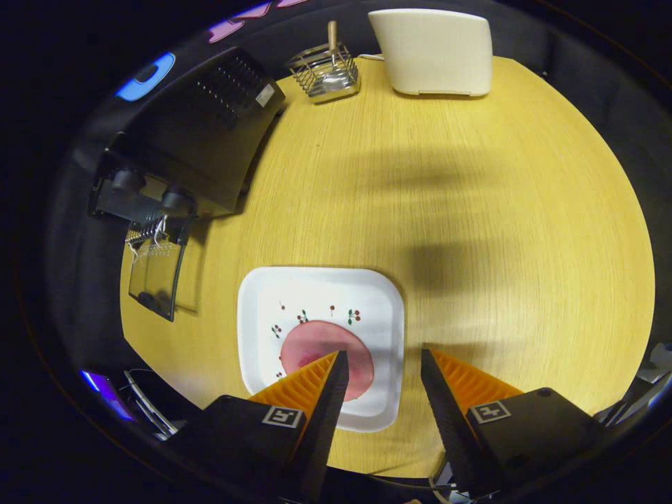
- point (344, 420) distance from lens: 15.0 centimeters
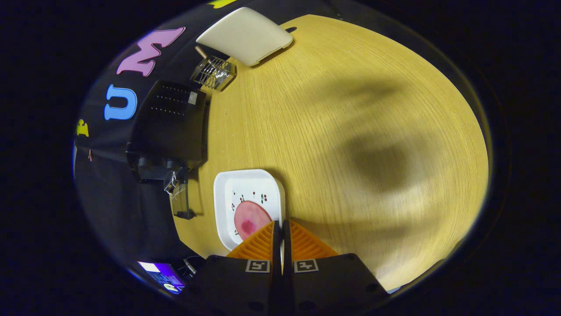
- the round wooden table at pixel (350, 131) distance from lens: 13.1 centimeters
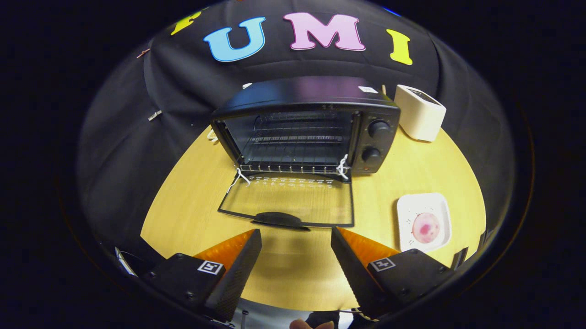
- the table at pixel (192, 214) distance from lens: 31.6 centimeters
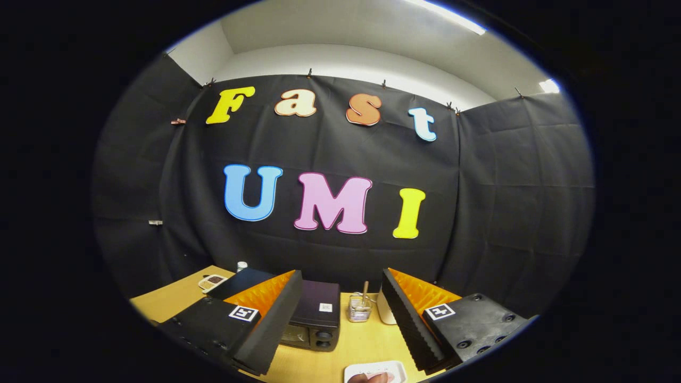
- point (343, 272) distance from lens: 80.6 centimeters
